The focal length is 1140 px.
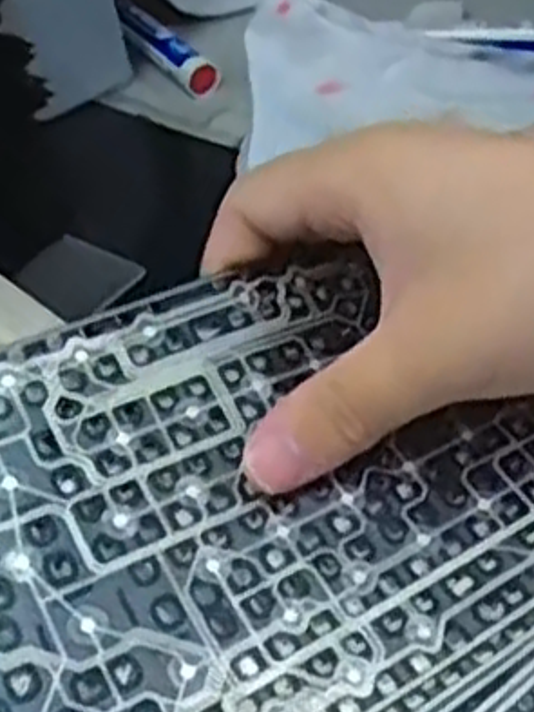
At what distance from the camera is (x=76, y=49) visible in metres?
0.501

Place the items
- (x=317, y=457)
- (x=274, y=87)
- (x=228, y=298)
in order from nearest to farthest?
(x=317, y=457) < (x=228, y=298) < (x=274, y=87)

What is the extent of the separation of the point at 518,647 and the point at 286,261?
0.398 ft

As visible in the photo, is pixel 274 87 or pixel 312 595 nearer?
pixel 312 595

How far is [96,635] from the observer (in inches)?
10.19

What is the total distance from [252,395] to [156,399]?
0.025 metres

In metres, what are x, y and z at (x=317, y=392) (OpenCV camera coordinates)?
(0.013, 0.009, 0.282)

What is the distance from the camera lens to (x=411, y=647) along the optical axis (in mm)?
265

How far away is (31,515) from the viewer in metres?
0.271

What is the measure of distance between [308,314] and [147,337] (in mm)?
47

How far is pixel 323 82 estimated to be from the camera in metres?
0.477

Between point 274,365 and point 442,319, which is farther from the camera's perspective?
point 274,365

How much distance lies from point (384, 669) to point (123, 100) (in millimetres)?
330

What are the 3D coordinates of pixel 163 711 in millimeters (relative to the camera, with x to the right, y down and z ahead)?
(-21, 73, 252)

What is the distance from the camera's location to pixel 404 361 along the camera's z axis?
0.892 feet

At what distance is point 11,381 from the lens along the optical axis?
0.288 m

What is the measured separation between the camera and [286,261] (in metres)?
0.324

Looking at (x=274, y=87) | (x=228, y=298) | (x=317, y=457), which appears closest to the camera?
(x=317, y=457)

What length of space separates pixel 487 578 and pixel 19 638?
0.106 m

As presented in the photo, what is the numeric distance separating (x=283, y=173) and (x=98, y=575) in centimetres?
11.0

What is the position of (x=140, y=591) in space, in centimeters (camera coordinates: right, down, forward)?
(-2.8, 5.2, 26.6)

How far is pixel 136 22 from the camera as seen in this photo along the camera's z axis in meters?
0.541

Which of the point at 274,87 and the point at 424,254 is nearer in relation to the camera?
the point at 424,254
